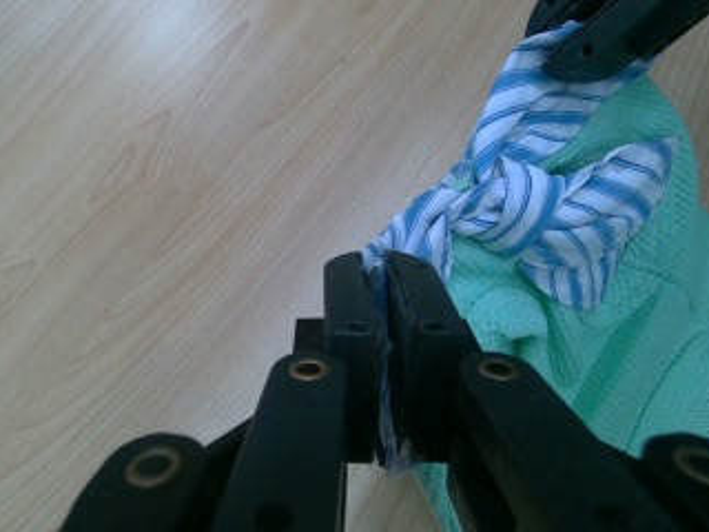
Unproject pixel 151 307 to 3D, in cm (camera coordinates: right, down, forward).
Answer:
(-8.8, 1.8, 20.2)

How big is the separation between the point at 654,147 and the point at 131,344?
0.191m

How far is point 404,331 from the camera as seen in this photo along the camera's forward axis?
0.080m

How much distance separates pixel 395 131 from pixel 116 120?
0.467ft

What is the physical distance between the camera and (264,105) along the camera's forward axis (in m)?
0.240

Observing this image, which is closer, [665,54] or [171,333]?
[171,333]

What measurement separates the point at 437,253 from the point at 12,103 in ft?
0.856

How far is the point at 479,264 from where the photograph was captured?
11.6 cm

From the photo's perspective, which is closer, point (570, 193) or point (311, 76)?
point (570, 193)

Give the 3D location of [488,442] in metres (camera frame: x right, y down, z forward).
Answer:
(0.017, 0.022, 0.061)

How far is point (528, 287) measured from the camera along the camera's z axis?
0.126m

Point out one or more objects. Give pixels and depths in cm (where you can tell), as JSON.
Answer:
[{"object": "green mesh", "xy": [654, 322]}, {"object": "knot", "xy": [521, 205], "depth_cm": 10.2}]

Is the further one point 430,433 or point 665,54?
point 665,54

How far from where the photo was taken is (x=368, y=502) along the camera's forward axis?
174 millimetres

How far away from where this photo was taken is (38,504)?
0.173m

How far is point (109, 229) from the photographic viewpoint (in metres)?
0.215

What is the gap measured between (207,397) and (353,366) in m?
0.131

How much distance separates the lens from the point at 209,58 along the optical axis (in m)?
0.252
